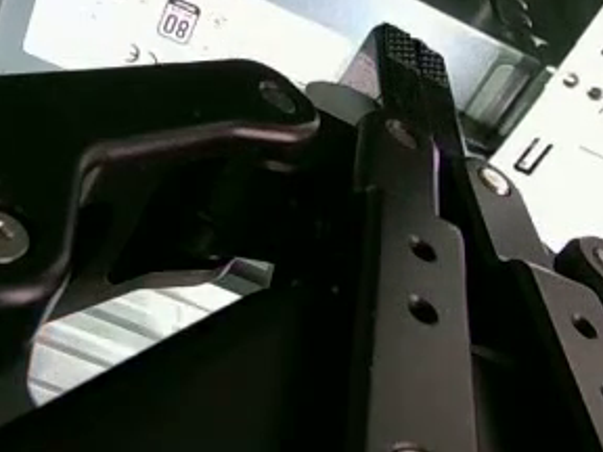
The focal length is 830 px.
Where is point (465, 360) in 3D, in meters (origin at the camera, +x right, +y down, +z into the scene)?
(0.016, 0.013, 0.081)

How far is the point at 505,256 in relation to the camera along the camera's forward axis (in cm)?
10.8

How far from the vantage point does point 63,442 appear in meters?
0.067

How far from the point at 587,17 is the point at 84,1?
125mm

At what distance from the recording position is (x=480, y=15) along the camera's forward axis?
21.0 centimetres

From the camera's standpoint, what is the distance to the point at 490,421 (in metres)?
0.087

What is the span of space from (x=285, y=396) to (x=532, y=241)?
5.1 cm

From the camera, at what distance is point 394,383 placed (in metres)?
0.074

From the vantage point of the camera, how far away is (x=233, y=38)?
21.2 centimetres

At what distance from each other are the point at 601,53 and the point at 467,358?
0.425ft

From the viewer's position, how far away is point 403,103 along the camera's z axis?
0.449ft

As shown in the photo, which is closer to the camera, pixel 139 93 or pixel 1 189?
pixel 1 189

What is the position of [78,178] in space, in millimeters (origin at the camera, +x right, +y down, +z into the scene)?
(-22, -5, 85)

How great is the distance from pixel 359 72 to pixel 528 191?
0.266 ft

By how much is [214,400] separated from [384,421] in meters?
0.016

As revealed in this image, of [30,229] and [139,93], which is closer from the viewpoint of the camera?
[30,229]

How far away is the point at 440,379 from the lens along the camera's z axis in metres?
0.077

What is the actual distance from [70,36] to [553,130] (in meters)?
0.127

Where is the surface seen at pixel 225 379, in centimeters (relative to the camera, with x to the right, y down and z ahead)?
(-0.7, 1.4, 7.9)

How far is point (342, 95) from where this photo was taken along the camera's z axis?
0.448 feet
